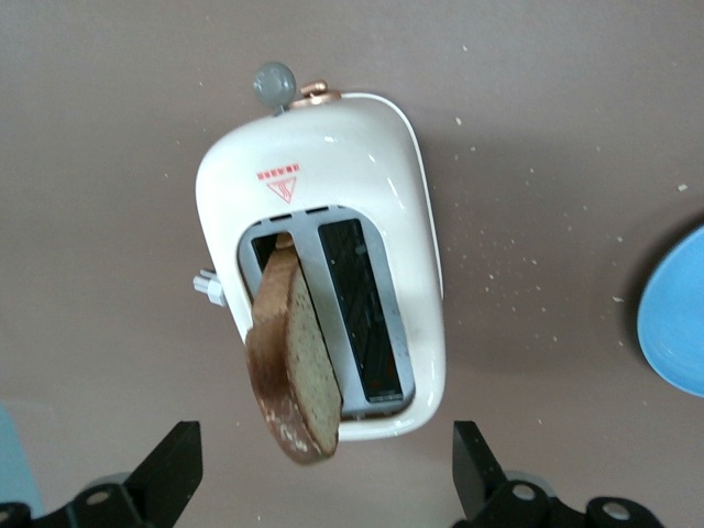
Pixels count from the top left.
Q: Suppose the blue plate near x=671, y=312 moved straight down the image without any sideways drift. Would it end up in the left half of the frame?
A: no
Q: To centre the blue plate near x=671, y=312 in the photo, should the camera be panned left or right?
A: right
